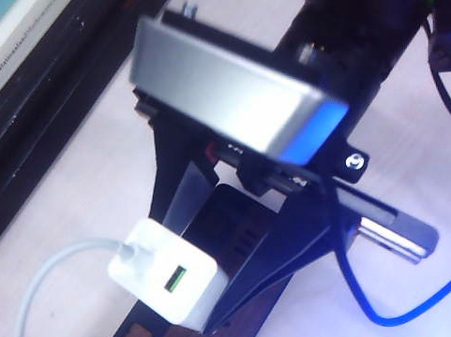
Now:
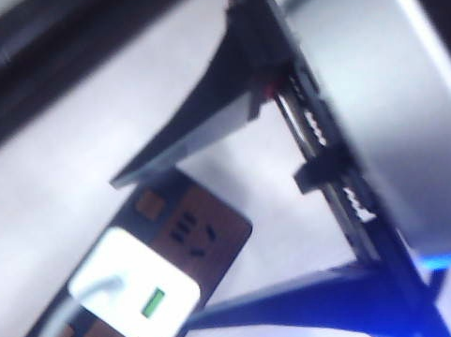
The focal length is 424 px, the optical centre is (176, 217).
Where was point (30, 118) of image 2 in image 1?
[49, 160]
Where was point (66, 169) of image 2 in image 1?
[87, 192]
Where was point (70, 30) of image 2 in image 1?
[56, 81]
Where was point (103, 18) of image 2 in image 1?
[79, 64]
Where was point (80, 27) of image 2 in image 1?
[63, 77]
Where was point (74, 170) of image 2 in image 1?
[94, 191]
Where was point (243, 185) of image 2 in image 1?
hidden
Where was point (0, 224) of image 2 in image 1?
[48, 250]
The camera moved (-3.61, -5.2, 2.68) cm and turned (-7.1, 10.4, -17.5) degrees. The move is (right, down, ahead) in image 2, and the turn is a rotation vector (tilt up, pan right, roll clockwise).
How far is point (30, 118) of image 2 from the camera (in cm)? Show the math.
In image 1: (49, 160)
Lens distortion: small
Without the rotation = (49, 160) rotated by (7.1, -10.4, 17.5) degrees = (-10, 48)
Shift in y = 48 - 118 = -70 px
Pixels from centre = 48 - 217 = -169 px
Depth = (focal length * move down - pixels from centre * move ahead) / shift = (424 * (-5.2) - (-169) * 2.68) / (-70) = (-2204.8 - (-452.92)) / (-70) = -1751.88 / (-70) = 25.0 cm
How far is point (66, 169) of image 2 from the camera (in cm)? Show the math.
In image 1: (87, 192)
Lens distortion: small
Without the rotation = (87, 192) rotated by (7.1, -10.4, 17.5) degrees = (22, 96)
Shift in y = 96 - 169 = -73 px
Pixels from centre = 96 - 217 = -121 px
Depth = (focal length * move down - pixels from centre * move ahead) / shift = (424 * (-5.2) - (-121) * 2.68) / (-73) = (-2204.8 - (-324.28)) / (-73) = -1880.52 / (-73) = 25.8 cm
